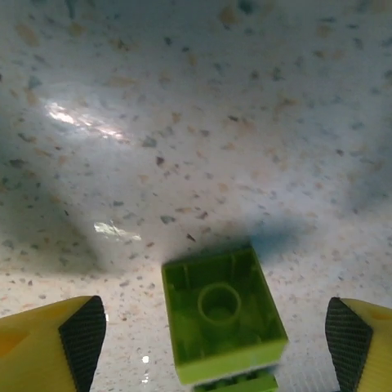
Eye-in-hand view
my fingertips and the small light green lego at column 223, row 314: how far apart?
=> The small light green lego at column 223, row 314 is 0.4 inches away.
